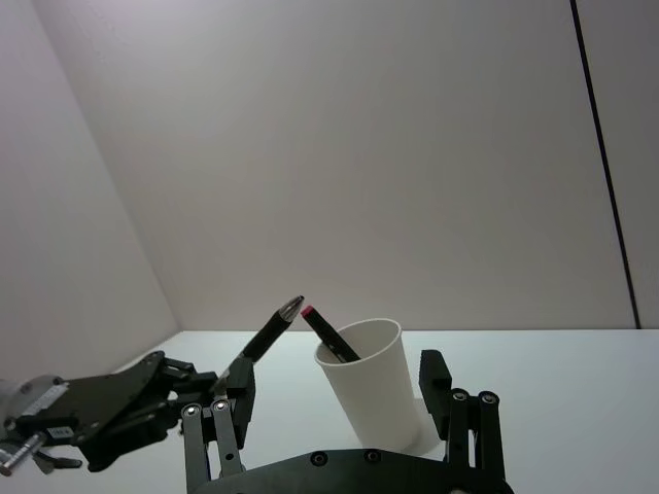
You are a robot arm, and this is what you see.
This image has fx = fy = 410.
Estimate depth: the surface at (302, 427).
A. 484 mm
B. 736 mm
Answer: A.
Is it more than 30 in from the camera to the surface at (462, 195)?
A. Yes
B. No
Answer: B.
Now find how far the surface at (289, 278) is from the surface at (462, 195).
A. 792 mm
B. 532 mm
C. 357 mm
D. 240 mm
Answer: C.
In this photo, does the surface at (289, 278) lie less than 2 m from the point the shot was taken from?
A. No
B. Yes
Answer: B.
